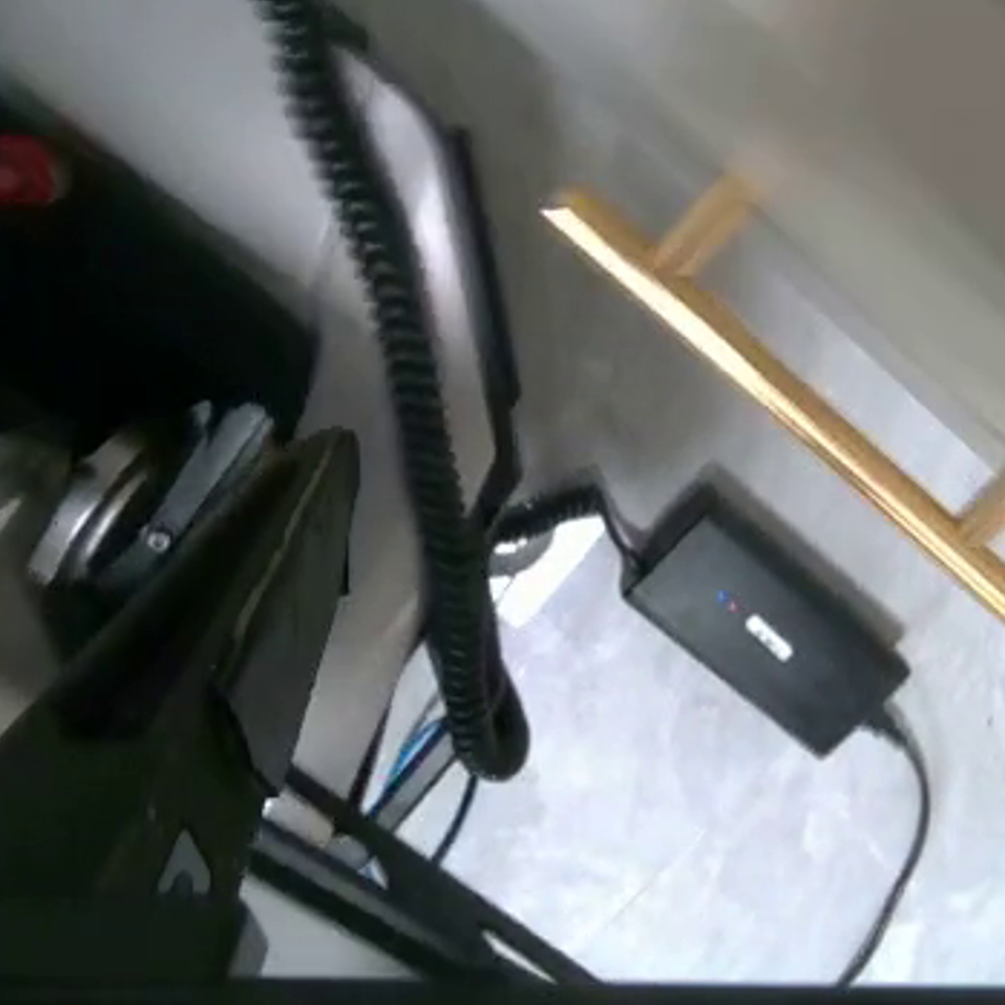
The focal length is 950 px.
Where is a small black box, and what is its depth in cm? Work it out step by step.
Location: (727, 591)
Edge pixels: (655, 532), (872, 712)
Apparent size = √((872 - 655)² + (712 - 532)²) = 282 px
Actual size ≈ 21.4 cm
Depth = focal length × actual size / apparent size = 950 × 21.4 / 282 = 72.1 cm
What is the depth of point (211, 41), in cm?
38.9
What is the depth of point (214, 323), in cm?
42.4
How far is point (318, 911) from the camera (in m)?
0.237
